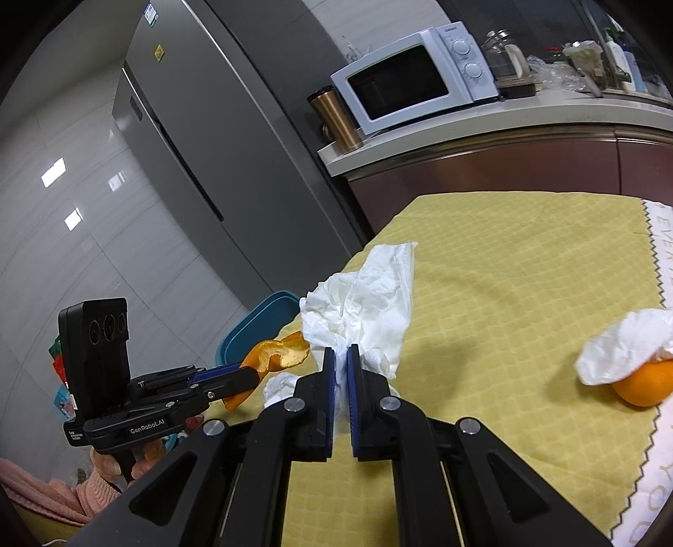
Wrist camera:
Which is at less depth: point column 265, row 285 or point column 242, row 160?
Point column 242, row 160.
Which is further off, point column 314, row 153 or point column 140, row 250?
Point column 140, row 250.
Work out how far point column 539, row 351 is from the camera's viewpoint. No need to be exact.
0.13 m.
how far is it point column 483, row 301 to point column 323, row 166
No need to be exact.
0.62 m.
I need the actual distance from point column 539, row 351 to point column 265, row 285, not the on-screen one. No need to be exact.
1.11 m.
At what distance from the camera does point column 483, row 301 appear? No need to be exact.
0.19 m.
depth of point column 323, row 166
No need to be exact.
0.67 m.
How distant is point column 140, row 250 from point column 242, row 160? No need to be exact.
0.80 m.
